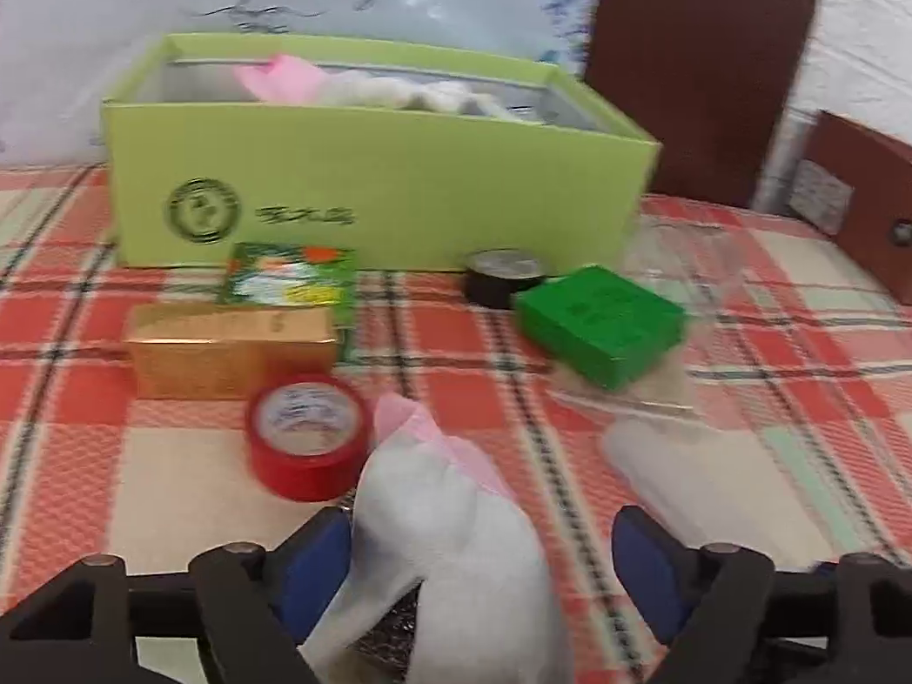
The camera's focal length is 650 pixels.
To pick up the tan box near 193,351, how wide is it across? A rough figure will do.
About 4 cm.
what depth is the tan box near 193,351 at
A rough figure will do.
About 22 cm.
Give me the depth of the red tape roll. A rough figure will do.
About 22 cm.
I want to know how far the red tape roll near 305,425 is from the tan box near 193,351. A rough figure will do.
About 5 cm.
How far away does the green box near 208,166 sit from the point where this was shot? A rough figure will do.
About 27 cm.
